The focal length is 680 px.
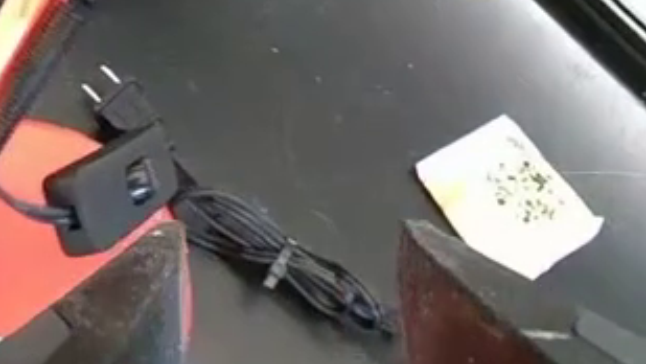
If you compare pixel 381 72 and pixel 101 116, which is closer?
pixel 101 116

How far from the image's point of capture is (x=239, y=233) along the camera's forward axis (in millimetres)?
305

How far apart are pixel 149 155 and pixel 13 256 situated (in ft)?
0.256

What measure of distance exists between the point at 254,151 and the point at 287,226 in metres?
0.042

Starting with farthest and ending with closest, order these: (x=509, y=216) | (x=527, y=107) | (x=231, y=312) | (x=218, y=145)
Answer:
(x=527, y=107)
(x=509, y=216)
(x=218, y=145)
(x=231, y=312)

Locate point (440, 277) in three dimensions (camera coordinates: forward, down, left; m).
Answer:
(0.093, 0.012, -0.015)

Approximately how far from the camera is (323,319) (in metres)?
0.314

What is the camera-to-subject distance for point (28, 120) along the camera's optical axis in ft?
0.924

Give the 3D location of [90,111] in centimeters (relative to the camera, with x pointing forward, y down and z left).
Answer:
(31.3, -3.4, 11.2)

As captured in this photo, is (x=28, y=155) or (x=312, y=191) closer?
(x=28, y=155)

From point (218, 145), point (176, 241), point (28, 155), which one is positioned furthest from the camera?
point (218, 145)

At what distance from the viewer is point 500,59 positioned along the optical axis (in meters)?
0.435

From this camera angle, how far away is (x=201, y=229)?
30.5cm

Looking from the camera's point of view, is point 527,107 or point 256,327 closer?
point 256,327

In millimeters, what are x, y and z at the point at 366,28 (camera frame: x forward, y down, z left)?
(405, -92, -25)

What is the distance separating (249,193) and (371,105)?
94 mm

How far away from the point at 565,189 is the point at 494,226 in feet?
0.185

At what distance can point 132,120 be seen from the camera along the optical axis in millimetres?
311

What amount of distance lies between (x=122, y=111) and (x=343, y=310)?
0.453ft

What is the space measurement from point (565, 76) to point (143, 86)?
0.891 feet

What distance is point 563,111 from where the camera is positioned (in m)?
0.434

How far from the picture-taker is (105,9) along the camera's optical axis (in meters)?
0.341

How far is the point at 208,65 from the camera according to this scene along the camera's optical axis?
351mm
